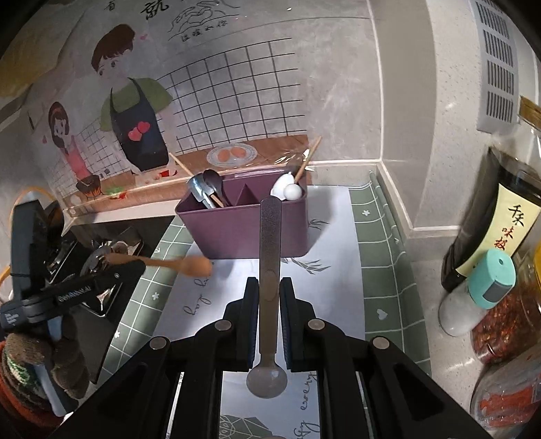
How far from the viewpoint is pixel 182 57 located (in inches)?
11.61

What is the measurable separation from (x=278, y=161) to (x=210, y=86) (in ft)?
0.69

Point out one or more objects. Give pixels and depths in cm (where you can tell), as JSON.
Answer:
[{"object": "holder", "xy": [246, 223], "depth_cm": 28.1}, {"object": "dark sauce bottle", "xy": [495, 216]}, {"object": "teal cap", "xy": [477, 292]}, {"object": "wooden spoon", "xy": [180, 263]}, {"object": "grey speckled spoon", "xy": [269, 257]}]

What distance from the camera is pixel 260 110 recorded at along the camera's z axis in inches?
14.32

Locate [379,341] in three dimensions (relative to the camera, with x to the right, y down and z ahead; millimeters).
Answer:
(41, 45, 62)

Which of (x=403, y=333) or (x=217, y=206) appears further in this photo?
(x=217, y=206)

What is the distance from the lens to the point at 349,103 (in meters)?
0.32

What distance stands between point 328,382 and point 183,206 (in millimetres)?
308

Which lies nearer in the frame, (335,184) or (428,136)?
(428,136)

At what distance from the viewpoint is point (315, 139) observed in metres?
0.39

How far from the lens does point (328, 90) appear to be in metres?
0.32

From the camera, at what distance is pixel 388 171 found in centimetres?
34.9

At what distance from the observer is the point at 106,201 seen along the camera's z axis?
0.60 metres

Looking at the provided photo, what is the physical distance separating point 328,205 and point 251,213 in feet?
0.60

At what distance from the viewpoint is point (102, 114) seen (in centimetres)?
38.5

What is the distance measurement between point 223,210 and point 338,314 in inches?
7.80

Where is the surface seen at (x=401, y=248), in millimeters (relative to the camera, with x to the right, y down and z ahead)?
(178, 37, 249)

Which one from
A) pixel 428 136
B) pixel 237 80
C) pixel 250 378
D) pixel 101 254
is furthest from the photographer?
pixel 101 254
